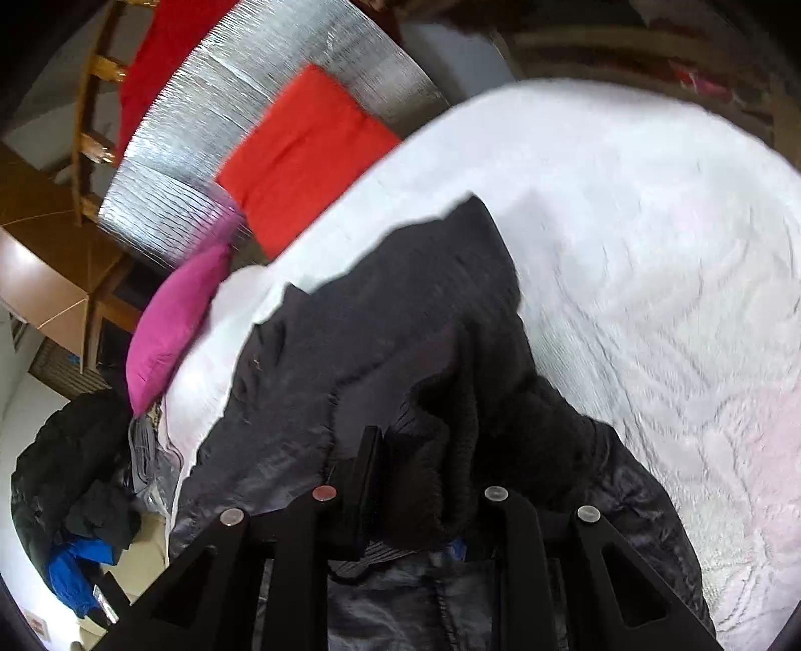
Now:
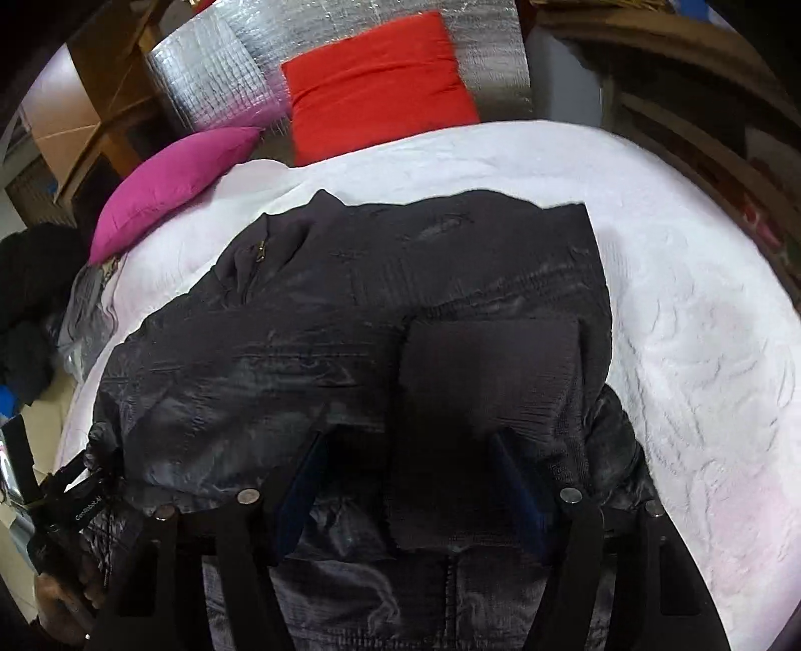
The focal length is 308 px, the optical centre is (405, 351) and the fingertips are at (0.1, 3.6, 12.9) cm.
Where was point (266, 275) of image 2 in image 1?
[264, 383]
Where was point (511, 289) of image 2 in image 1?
[420, 326]
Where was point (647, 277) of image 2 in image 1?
[584, 224]
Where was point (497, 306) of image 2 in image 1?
[412, 347]
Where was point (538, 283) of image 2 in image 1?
[439, 308]
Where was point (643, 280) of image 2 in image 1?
[580, 230]
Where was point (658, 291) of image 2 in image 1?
[599, 232]
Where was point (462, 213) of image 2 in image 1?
[380, 264]
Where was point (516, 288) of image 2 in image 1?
[424, 323]
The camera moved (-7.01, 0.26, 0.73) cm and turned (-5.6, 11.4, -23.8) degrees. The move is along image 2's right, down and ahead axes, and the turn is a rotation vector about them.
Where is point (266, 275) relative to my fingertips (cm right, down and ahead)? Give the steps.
Match in image 1: (264, 383)
Lens distortion: small
Without the rotation = (264, 383) rotated by (5.6, -11.4, 23.8) degrees = (188, 275)
Parallax in x = 188 − 266 = -78 px
Pixels from centre = 188 − 405 = -217 px
Depth = (focal length × move right − pixels from centre × move ahead) / parallax = (308 × (-7.01) − (-217) × 0.73) / (-78) = (-2159.08 − (-158.41)) / (-78) = -2000.67 / (-78) = 25.6 cm
Right of the camera ≈ -12.8 cm
Down from the camera ≈ -7.0 cm
From the fingertips = (right, down, depth) − fingertips = (-12.8, -7.0, 25.6) − (0.1, 3.6, 12.9) = (-12.9, -10.6, 12.7) cm
Between the fingers? no
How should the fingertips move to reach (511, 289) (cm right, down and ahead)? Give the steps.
Match in image 1: (420, 326)
Lens distortion: small
Without the rotation = (420, 326) rotated by (5.6, -11.4, 23.8) degrees = (375, 292)
Parallax in x = 375 − 511 = -136 px
Pixels from centre = 375 − 405 = -30 px
Depth = (focal length × move right − pixels from centre × move ahead) / parallax = (308 × (-7.01) − (-30) × 0.73) / (-136) = (-2159.08 − (-21.9)) / (-136) = -2137.18 / (-136) = 15.7 cm
Right of the camera ≈ 5.7 cm
Down from the camera ≈ -3.4 cm
From the fingertips = (right, down, depth) − fingertips = (5.7, -3.4, 15.7) − (0.1, 3.6, 12.9) = (5.6, -7.0, 2.8) cm
Between the fingers? no
